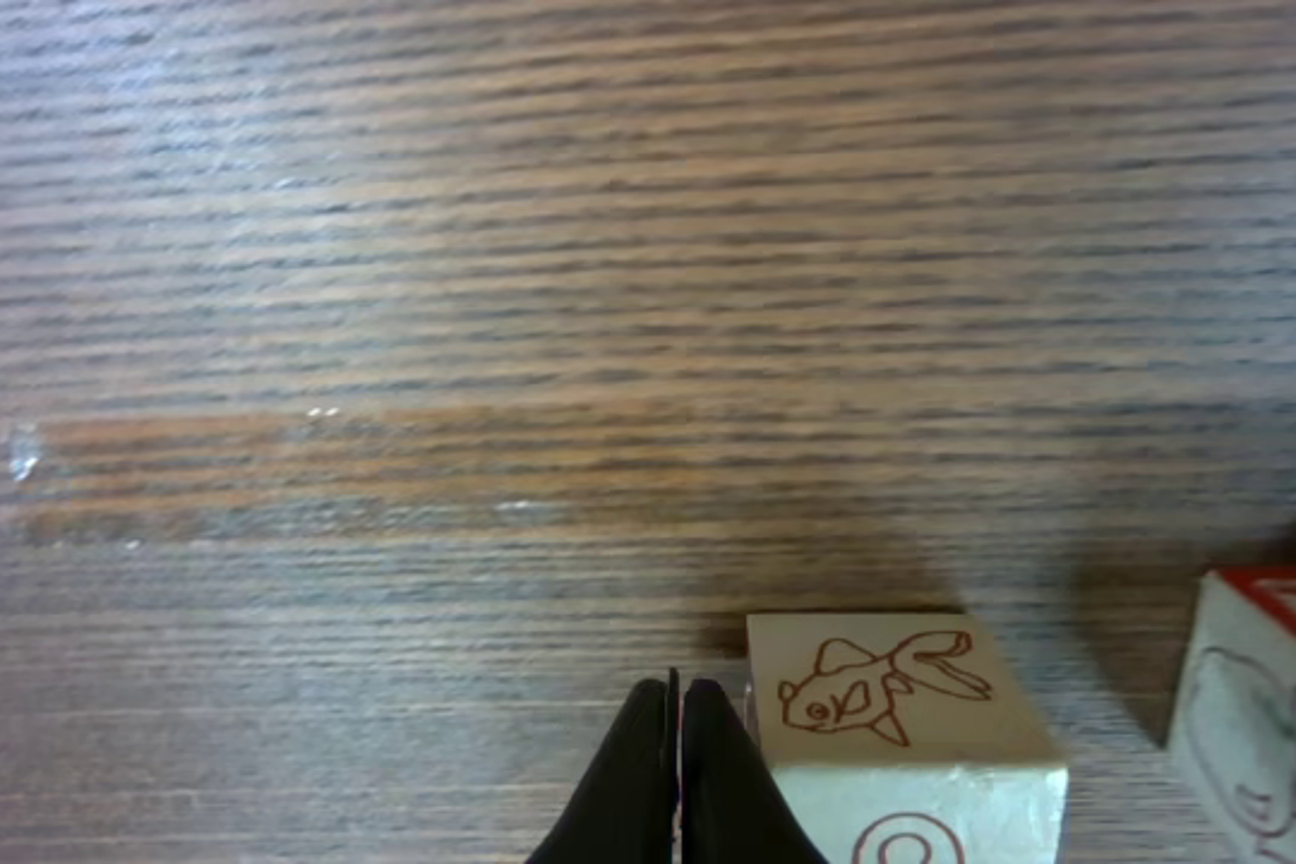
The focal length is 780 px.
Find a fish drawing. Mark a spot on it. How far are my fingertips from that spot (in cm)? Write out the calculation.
Where the fingertips would meet: at (677, 715), depth ≈ 9.5 cm
Fish drawing: at (838, 699), depth ≈ 8.8 cm
Ahead = object depth − fingertip depth = 8.8 − 9.5 = -0.7 cm
Right of the fingertips ≈ 1.8 cm
Down from the fingertips ≈ -0.4 cm
Total distance = √(ahead² + right² + down²) = √((-0.7)² + 1.8² + (-0.4)²) = 2.0 cm
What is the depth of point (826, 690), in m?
0.089
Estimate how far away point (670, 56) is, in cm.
8.5
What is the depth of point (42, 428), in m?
0.102
